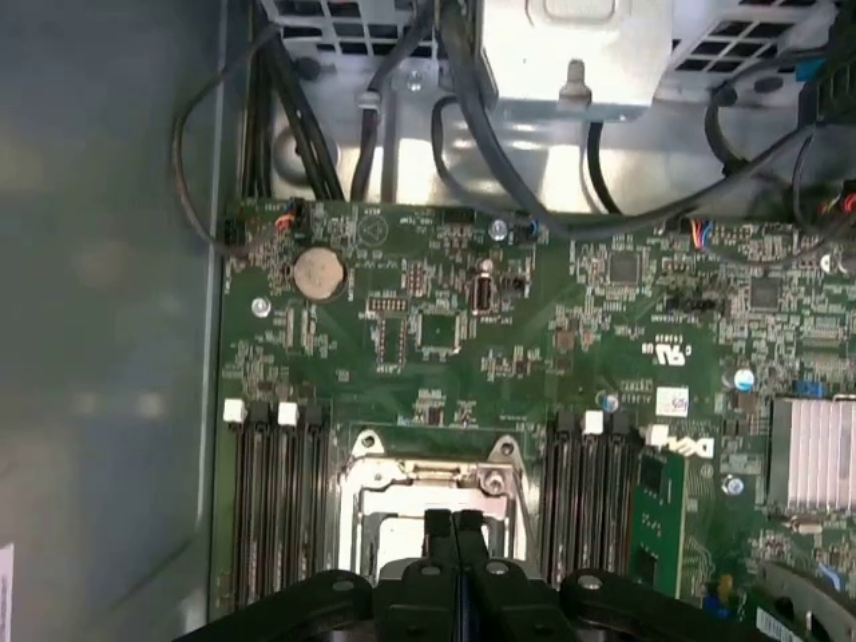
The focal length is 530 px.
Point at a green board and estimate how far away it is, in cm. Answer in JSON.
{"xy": [639, 320], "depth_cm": 21.4}
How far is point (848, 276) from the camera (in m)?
0.214
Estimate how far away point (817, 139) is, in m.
0.222
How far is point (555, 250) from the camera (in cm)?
21.5
